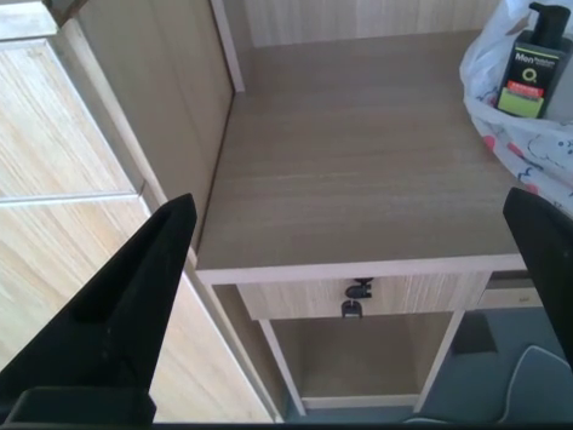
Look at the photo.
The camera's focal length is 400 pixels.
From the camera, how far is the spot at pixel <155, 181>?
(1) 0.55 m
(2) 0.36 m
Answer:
(2) 0.36 m
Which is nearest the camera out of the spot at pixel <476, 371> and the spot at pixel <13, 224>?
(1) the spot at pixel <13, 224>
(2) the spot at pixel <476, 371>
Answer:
(1) the spot at pixel <13, 224>
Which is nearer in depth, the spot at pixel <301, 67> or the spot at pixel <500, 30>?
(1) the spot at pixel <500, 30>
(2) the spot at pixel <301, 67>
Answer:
(1) the spot at pixel <500, 30>
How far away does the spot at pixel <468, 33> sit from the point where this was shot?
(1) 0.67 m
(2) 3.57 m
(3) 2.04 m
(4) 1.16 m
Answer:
(1) 0.67 m
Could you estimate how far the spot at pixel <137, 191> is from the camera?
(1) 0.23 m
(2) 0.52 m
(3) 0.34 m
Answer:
(3) 0.34 m
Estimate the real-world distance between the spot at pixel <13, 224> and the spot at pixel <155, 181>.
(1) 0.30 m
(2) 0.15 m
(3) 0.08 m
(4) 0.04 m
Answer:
(2) 0.15 m
